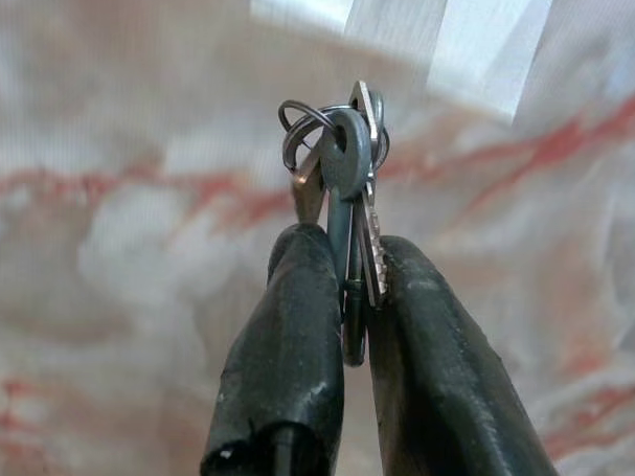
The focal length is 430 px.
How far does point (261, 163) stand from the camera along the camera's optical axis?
137 mm

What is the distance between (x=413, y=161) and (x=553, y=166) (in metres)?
0.052

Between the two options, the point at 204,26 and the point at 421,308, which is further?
the point at 204,26

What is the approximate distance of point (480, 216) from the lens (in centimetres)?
15.7

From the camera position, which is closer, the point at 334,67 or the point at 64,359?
the point at 334,67

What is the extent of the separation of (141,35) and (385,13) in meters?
0.070

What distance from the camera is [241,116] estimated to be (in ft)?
0.423

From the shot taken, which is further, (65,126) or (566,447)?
(566,447)

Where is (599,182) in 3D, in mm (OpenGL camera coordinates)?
(104, 20, -155)

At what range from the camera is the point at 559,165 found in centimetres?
15.0

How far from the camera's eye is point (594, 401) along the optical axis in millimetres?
216

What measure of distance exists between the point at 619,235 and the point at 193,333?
0.175 m

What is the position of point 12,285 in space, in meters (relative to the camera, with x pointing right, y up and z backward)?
(-0.111, -0.017, -0.149)

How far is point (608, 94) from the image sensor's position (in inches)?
5.44

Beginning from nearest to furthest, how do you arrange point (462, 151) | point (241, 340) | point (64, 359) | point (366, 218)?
point (241, 340) < point (366, 218) < point (462, 151) < point (64, 359)

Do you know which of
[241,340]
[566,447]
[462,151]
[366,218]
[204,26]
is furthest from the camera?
[566,447]

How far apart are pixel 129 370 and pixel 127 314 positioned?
1.18 inches

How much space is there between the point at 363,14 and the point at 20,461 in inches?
9.42

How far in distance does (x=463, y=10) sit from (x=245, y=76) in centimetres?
6.7

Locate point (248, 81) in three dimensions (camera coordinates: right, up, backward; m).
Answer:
(-0.021, 0.047, -0.124)

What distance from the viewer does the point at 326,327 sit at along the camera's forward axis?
2.43 inches

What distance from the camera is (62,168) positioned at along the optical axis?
131 mm

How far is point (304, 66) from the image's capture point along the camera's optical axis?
123 millimetres
